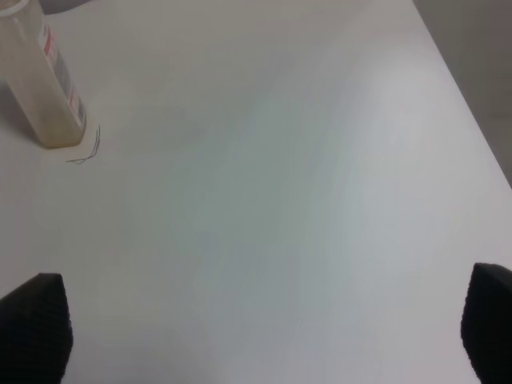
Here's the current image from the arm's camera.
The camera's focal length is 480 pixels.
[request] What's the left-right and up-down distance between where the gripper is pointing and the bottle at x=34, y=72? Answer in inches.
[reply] left 7.3 inches / up 0.5 inches
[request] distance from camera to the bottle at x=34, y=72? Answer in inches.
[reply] 15.9 inches
